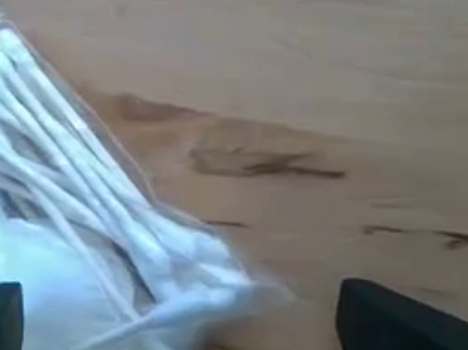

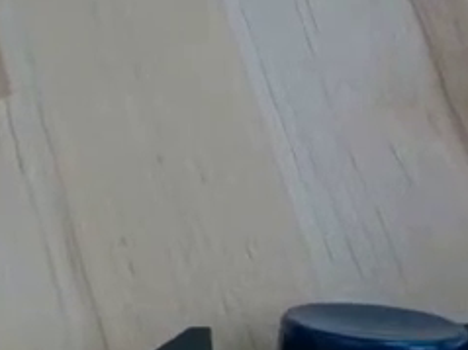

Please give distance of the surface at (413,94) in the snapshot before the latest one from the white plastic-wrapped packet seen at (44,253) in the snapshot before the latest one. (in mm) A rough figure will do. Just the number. 79
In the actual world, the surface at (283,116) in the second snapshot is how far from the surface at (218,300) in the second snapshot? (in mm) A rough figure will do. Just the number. 38
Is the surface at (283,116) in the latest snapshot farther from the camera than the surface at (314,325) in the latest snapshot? Yes.
